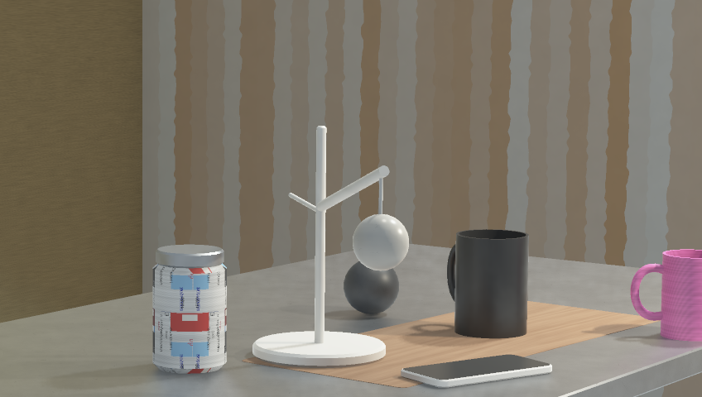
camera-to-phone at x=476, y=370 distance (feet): 7.6
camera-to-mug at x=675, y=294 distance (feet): 8.3
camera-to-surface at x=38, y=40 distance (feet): 20.7
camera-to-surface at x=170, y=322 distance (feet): 7.6
